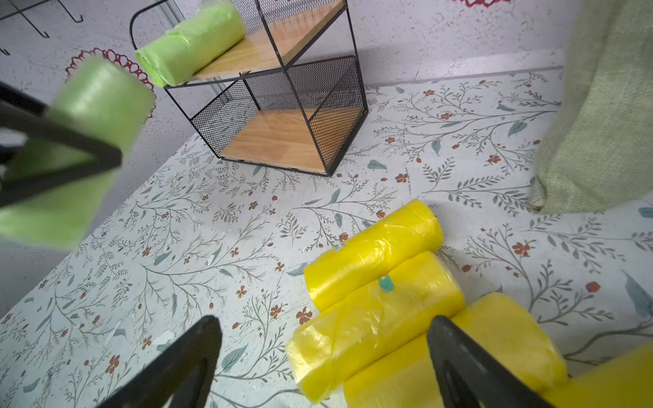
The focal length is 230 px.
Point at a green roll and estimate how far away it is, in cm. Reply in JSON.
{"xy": [178, 54], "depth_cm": 31.5}
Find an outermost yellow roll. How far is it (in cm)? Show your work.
Location: (406, 234)
Edge pixels: (307, 287), (437, 218)
Apparent span = √((437 - 307)² + (287 - 218)²) = 147 px
Physical span ≈ 13.5 cm
Distance from the camera = focal length · physical span / apparent span = 230 · 13.5 / 147 = 21.1 cm
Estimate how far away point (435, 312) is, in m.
0.170
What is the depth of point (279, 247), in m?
0.312
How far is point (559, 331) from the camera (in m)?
0.173
